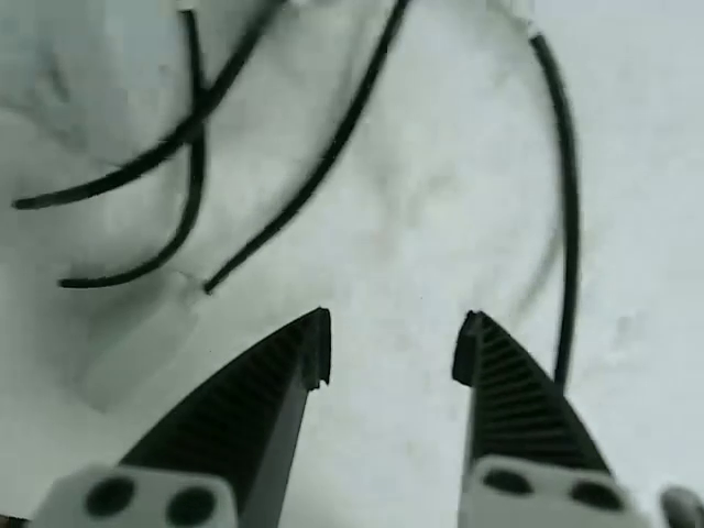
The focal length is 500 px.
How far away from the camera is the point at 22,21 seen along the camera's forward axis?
0.149 meters

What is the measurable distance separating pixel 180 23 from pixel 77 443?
0.191 meters

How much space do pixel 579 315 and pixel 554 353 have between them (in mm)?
19

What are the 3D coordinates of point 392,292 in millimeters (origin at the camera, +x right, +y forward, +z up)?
(18, 190, -13)

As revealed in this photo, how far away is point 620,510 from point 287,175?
5.14 inches

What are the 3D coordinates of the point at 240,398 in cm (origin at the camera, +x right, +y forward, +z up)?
(-2.1, 9.8, -2.8)

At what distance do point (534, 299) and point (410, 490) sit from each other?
0.112m

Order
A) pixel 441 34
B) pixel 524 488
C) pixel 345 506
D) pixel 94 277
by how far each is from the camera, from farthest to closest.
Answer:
pixel 345 506, pixel 94 277, pixel 441 34, pixel 524 488

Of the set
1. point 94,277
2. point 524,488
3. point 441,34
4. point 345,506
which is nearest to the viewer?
point 524,488

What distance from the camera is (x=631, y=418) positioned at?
0.214 meters

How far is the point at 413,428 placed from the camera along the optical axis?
22.1cm

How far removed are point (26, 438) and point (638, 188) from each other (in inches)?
10.79

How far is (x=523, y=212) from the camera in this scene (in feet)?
0.555

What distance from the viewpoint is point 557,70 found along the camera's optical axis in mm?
147

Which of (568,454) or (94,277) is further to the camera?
(94,277)

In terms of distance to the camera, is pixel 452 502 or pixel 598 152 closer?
pixel 598 152

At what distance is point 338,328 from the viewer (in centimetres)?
19.9

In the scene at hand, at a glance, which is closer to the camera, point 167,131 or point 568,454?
point 568,454

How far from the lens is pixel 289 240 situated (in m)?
0.182

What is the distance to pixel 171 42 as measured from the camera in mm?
150

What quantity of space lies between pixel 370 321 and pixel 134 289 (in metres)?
0.092

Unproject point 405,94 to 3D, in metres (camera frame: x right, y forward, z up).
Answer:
(0.018, 0.153, 0.050)

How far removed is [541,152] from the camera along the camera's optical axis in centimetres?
15.9
